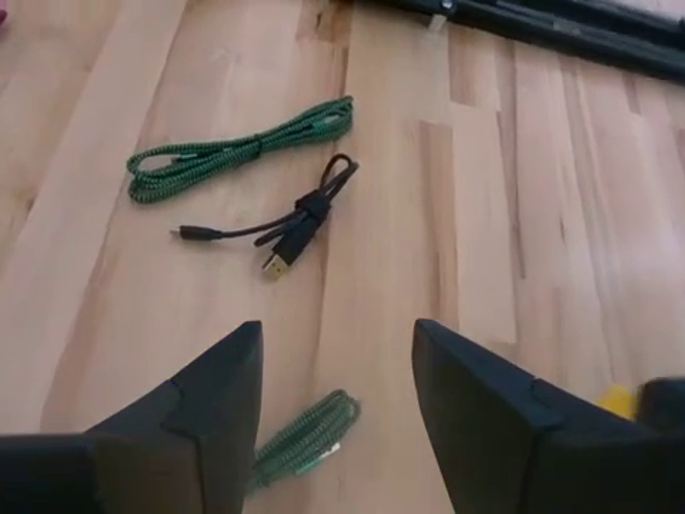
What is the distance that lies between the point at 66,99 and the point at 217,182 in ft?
0.39

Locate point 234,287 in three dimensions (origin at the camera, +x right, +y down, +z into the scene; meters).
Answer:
(-0.066, 0.019, 0.277)

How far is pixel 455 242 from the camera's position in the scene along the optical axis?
1.113 ft

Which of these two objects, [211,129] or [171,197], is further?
[211,129]

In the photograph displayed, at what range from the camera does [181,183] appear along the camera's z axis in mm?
288

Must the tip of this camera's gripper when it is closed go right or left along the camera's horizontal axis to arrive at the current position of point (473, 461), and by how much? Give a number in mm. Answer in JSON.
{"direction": "right", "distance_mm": 22}

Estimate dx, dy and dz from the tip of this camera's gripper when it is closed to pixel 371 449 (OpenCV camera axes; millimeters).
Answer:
(16, 89, 152)

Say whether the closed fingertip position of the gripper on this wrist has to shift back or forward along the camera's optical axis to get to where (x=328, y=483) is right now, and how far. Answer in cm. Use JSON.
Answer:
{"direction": "forward", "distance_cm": 13.8}

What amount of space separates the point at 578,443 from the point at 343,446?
217 mm

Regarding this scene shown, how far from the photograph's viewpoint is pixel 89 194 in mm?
274

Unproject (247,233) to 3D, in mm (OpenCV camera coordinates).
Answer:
(-60, -15, 286)

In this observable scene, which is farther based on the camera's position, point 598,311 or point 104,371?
point 598,311

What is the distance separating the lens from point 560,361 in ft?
1.06

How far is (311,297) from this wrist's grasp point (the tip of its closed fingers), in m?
0.18

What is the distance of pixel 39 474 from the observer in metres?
0.03

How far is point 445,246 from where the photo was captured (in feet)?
1.10

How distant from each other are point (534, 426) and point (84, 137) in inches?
12.37

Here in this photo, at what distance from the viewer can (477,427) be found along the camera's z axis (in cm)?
7.9

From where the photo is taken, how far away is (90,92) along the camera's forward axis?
30.4 cm

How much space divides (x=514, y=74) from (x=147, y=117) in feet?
1.07

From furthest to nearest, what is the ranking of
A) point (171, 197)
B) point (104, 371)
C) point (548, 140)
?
point (548, 140) → point (171, 197) → point (104, 371)

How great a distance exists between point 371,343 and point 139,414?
23.6cm

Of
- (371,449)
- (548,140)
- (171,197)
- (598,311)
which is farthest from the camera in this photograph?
(548,140)

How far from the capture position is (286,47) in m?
0.37

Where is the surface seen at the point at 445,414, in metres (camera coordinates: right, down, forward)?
(0.020, 0.030, 0.091)

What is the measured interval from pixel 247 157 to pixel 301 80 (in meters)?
0.09

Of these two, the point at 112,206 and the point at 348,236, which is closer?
the point at 112,206
